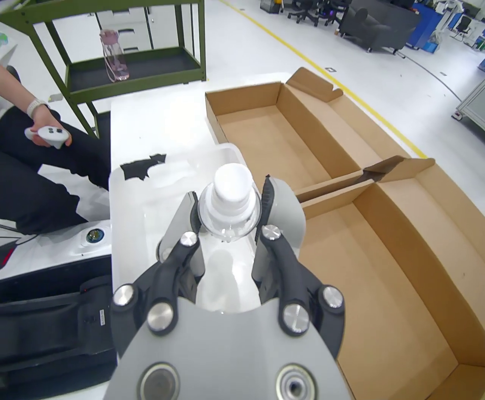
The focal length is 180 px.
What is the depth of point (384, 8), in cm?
211.0
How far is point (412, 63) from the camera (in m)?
2.442
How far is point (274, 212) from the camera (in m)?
0.105
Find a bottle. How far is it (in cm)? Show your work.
Position in the image: (115, 63)
Edges: (104, 57), (122, 52)
Apparent span = sqrt((122 - 104)^2 + (57 - 52)^2) = 19 px
Physical span: about 8.7 cm
Distance = focal length * physical span / apparent span = 180 * 8.7 / 19 = 82.4 cm
